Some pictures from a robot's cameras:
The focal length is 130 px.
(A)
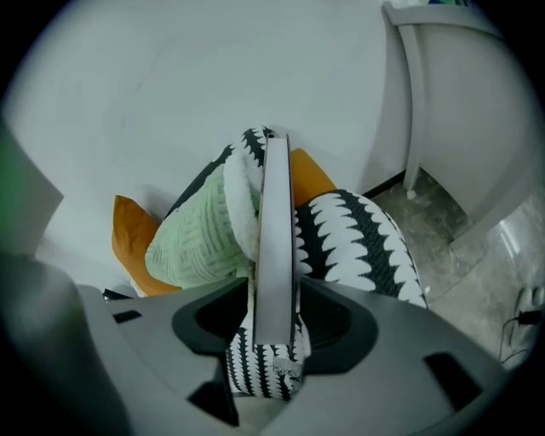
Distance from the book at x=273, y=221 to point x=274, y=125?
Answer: around 311 mm
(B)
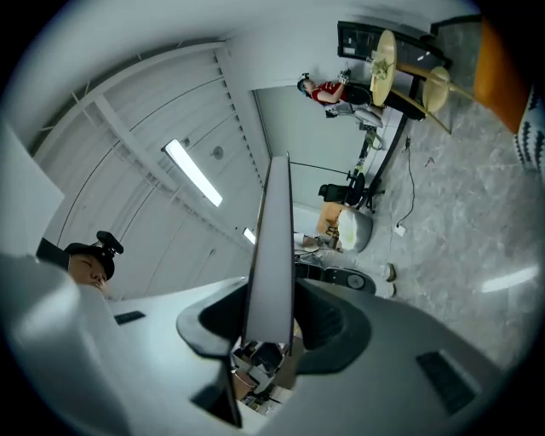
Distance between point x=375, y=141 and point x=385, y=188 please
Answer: around 749 mm
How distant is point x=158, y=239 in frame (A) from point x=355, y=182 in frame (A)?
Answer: around 736 mm
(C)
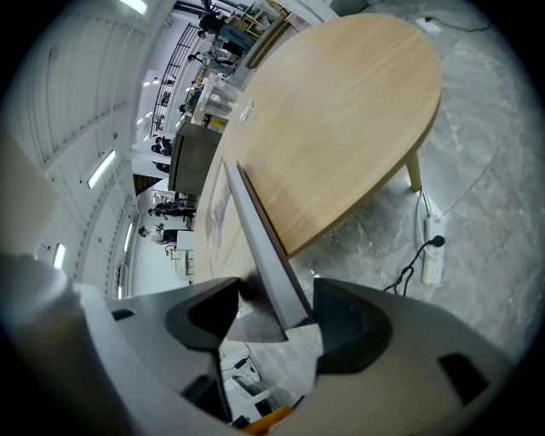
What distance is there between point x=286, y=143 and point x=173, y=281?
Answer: around 6454 mm
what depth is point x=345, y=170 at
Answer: around 80 mm
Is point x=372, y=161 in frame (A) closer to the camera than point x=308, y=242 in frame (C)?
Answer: no
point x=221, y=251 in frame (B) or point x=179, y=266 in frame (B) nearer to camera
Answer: point x=179, y=266 in frame (B)
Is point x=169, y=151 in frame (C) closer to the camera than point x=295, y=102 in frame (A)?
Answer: no
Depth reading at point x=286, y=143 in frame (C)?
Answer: around 132 mm
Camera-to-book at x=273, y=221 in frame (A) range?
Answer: around 107 mm
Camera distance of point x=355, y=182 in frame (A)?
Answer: around 495 mm
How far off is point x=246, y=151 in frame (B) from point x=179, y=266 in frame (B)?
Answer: around 2717 mm
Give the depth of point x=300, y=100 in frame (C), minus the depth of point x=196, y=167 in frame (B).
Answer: -1292 mm
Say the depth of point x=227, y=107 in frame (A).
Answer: around 249 mm
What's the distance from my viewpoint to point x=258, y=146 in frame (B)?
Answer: around 2660 mm
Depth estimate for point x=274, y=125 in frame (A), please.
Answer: around 300 mm
